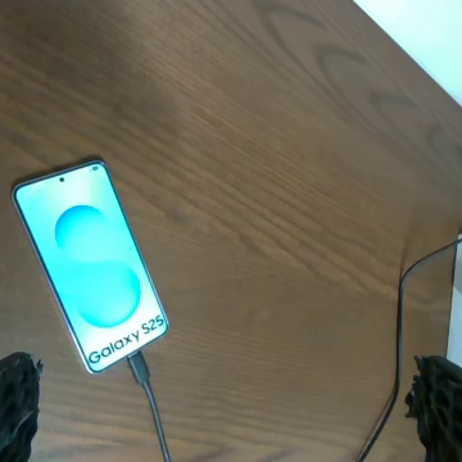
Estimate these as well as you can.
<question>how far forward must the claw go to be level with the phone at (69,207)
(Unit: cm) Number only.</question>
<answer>20.2</answer>
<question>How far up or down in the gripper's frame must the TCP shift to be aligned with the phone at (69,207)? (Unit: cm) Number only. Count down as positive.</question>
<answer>4.2</answer>
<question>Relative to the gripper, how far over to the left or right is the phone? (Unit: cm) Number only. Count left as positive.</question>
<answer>11.0</answer>
